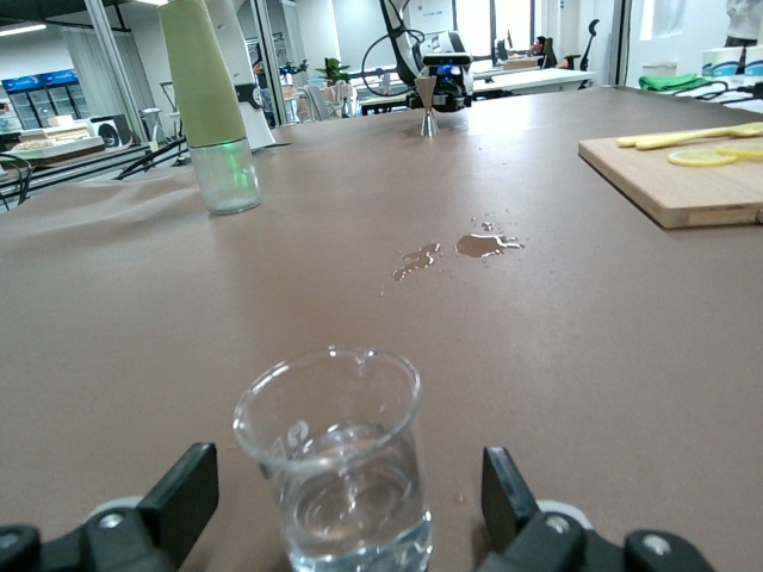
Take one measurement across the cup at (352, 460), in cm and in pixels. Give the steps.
Physical span ≈ 6.0 cm
Edges: (261, 468), (420, 455)
Span in the image = √((420 - 261)² + (468 - 455)²) = 160 px
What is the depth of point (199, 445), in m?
0.143
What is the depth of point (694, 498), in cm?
14.3
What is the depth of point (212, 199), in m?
0.564
